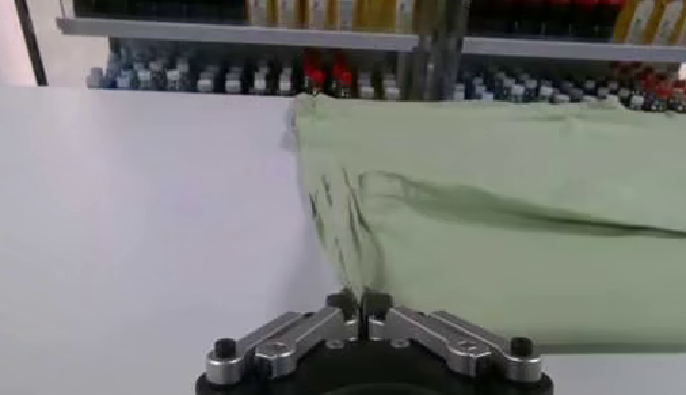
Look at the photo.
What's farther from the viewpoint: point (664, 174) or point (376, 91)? point (376, 91)
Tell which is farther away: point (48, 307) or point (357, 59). point (357, 59)
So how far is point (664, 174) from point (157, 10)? 108.5 centimetres
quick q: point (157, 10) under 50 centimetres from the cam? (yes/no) no
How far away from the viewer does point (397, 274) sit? 25.6 centimetres
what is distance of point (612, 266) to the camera 27.5 centimetres
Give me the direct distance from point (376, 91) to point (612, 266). 104.9 centimetres
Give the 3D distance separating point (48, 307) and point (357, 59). 122.5 centimetres
